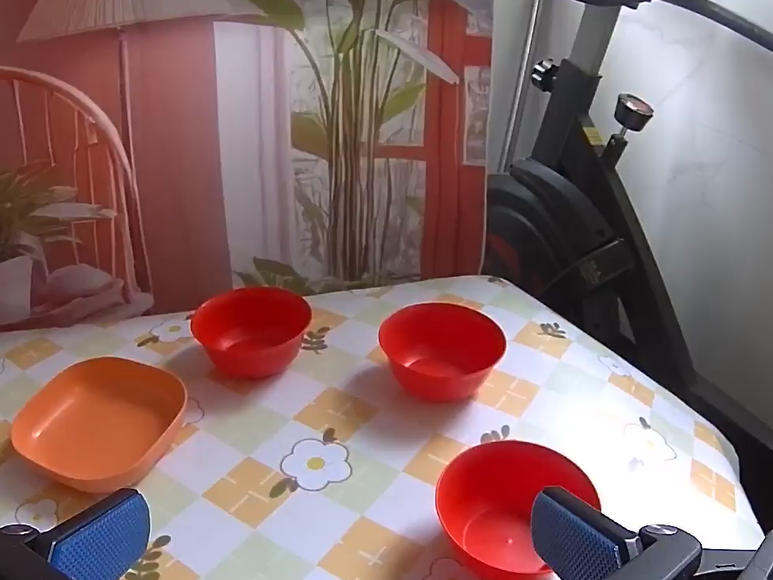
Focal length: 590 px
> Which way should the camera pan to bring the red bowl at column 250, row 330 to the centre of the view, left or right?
left
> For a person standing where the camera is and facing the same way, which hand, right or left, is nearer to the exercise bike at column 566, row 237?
right
